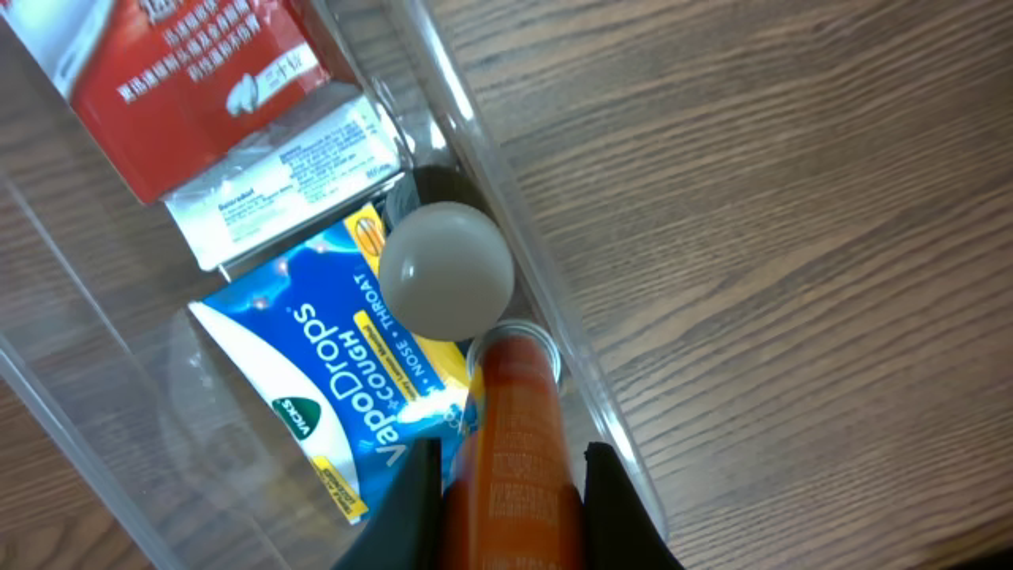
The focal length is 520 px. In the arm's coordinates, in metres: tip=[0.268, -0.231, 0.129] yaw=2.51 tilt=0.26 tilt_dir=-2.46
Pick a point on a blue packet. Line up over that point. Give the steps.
Blue packet: at (325, 380)
Where the gripper would land: (486, 299)
Error right in the picture ≈ -0.062 m
Error up in the picture ≈ -0.023 m
Picture right, in the arm's axes = (cos(yaw), sin(yaw)) = (cos(2.51), sin(2.51)) = (-0.807, 0.590)
Picture up, in the arm's axes = (-sin(yaw), cos(yaw)) = (-0.590, -0.807)
Move = error right · picture right + error up · picture up = -0.062 · (-0.807, 0.590) + (-0.023) · (-0.590, -0.807) = (0.064, -0.018) m
Target = tip + move = (0.268, -0.231) + (0.064, -0.018) = (0.332, -0.249) m
Length of the move = √(0.064² + (-0.018)²) = 0.066 m
Lined up to begin with (within 0.02 m)? 0.066 ≥ 0.02, so no
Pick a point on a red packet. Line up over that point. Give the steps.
Red packet: at (173, 72)
Where the gripper would land: (486, 299)
Error right in the picture ≈ -0.087 m
Error up in the picture ≈ 0.080 m
Picture right, in the arm's axes = (cos(yaw), sin(yaw)) = (cos(2.51), sin(2.51)) = (-0.807, 0.590)
Picture up, in the arm's axes = (-sin(yaw), cos(yaw)) = (-0.590, -0.807)
Move = error right · picture right + error up · picture up = -0.087 · (-0.807, 0.590) + 0.080 · (-0.590, -0.807) = (0.023, -0.116) m
Target = tip + move = (0.268, -0.231) + (0.023, -0.116) = (0.291, -0.347) m
Length of the move = √(0.023² + (-0.116)²) = 0.118 m
Lined up to begin with (within 0.02 m)? 0.118 ≥ 0.02, so no
